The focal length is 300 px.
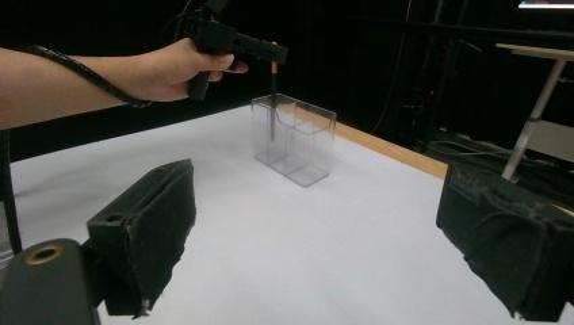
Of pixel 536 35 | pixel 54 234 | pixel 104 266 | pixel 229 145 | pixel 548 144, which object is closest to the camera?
pixel 104 266

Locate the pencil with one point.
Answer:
(274, 102)

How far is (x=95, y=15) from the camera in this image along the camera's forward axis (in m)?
0.785

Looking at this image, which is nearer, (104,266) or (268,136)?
(104,266)

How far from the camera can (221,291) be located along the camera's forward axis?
280mm

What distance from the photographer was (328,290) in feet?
0.933

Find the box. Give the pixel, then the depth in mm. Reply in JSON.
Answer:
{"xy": [294, 138], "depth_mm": 411}

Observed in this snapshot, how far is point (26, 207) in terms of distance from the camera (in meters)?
0.378

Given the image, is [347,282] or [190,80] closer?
[347,282]

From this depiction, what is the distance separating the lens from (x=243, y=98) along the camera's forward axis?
1.323m

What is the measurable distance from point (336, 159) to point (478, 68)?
1.897m

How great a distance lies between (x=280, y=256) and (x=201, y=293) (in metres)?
0.088

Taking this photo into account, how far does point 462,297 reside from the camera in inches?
11.02

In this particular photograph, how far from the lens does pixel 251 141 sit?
0.559 meters

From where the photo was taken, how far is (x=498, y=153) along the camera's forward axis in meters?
1.908

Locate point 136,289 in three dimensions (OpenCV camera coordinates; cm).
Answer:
(-3.3, 2.8, 6.5)

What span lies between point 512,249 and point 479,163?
2085 mm

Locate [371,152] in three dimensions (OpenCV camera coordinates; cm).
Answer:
(15.5, -1.8, 53.5)

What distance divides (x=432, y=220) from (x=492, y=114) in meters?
2.001
